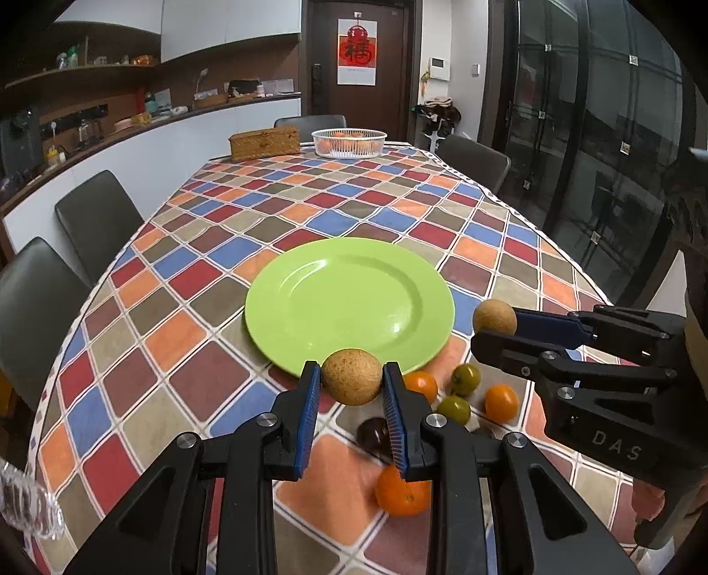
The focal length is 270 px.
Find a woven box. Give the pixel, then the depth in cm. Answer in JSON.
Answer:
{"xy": [264, 142], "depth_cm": 81.2}

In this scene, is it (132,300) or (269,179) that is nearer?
(132,300)

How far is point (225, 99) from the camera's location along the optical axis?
56.55 inches

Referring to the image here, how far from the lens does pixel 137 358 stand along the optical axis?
232mm

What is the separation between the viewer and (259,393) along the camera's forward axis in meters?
0.22

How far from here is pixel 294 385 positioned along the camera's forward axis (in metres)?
0.23

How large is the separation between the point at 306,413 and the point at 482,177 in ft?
2.65

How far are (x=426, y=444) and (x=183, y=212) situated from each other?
64.4 cm

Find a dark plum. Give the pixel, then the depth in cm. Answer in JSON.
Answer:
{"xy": [374, 436], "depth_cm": 17.5}

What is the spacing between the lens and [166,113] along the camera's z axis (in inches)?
52.78

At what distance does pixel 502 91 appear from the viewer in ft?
4.08

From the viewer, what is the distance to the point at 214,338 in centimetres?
26.2

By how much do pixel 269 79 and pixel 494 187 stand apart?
6.329 ft

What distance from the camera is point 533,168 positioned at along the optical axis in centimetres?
130.5

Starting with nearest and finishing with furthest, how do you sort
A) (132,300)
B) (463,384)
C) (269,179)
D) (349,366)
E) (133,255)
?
(349,366), (463,384), (132,300), (133,255), (269,179)

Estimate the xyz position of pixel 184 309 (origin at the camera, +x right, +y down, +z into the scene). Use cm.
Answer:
(-20.6, 1.1, 29.2)

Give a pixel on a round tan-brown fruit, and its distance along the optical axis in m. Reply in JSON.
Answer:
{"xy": [352, 376], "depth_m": 0.111}

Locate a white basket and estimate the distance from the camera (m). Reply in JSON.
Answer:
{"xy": [348, 143], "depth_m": 0.796}

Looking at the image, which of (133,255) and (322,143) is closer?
(133,255)

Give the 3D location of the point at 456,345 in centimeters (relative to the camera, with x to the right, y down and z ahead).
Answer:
(10.8, 4.6, 26.2)

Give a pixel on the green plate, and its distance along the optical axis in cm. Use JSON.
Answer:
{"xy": [350, 301], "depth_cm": 30.1}

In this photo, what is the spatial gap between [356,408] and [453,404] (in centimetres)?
7.9
